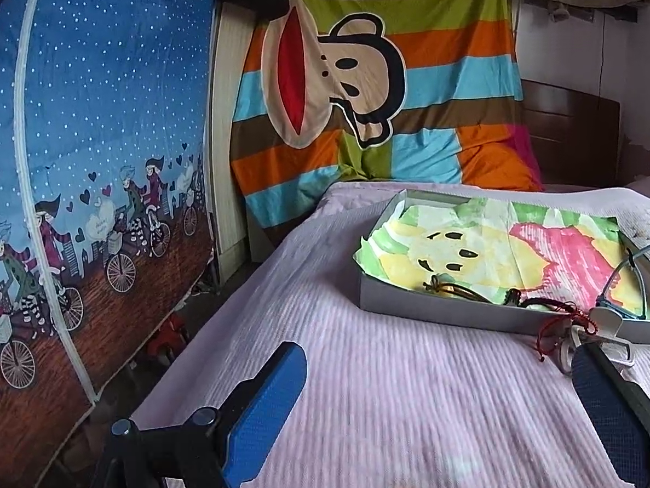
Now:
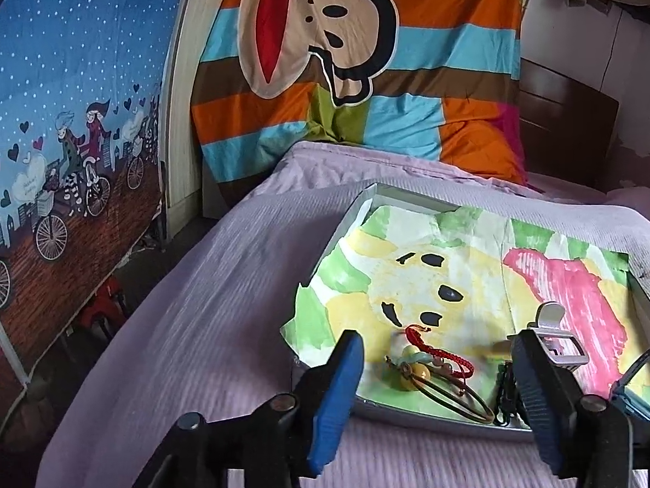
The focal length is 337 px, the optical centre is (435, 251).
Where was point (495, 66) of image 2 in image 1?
[499, 91]
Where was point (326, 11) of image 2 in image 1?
[338, 64]
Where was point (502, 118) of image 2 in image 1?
[514, 137]
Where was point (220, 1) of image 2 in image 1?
[242, 66]
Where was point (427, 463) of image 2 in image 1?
[454, 339]
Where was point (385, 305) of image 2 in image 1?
[420, 261]
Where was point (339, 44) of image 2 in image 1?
[356, 92]
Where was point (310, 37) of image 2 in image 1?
[329, 90]
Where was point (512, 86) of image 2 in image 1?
[517, 106]
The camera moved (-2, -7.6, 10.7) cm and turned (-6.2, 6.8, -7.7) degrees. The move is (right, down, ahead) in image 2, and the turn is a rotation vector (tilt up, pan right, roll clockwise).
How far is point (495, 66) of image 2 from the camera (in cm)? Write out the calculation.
In image 1: (499, 91)
Lens distortion: too large to triangulate
Depth ≈ 125.7 cm
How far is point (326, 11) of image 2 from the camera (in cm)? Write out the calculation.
In image 1: (338, 64)
Lens distortion: too large to triangulate
Depth ≈ 99.2 cm
